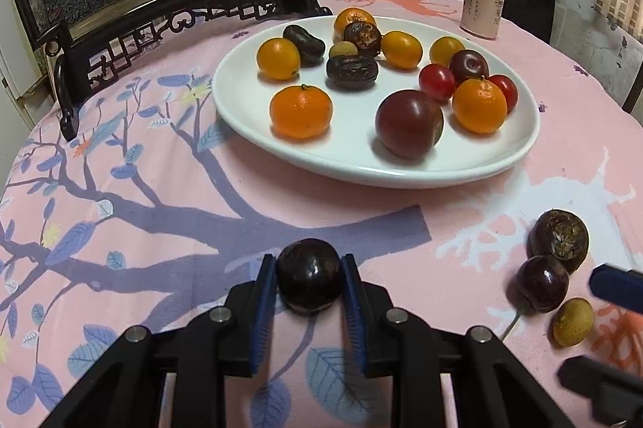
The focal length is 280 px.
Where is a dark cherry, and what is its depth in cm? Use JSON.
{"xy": [309, 275], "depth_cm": 10.6}
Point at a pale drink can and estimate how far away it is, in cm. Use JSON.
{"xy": [483, 16], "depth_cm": 30.5}
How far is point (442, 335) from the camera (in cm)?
7.3
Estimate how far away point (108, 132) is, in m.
0.231
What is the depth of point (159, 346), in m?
0.068
